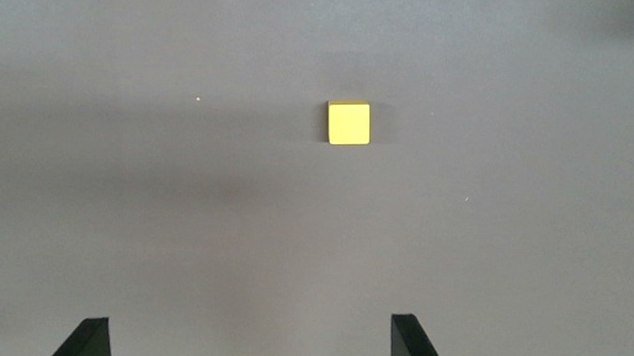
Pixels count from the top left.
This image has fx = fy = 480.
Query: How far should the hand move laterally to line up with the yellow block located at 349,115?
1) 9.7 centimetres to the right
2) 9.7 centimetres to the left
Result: 1
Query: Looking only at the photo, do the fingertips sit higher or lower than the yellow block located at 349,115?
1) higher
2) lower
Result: 2
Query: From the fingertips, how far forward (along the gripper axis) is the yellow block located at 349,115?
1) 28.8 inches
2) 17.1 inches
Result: 2
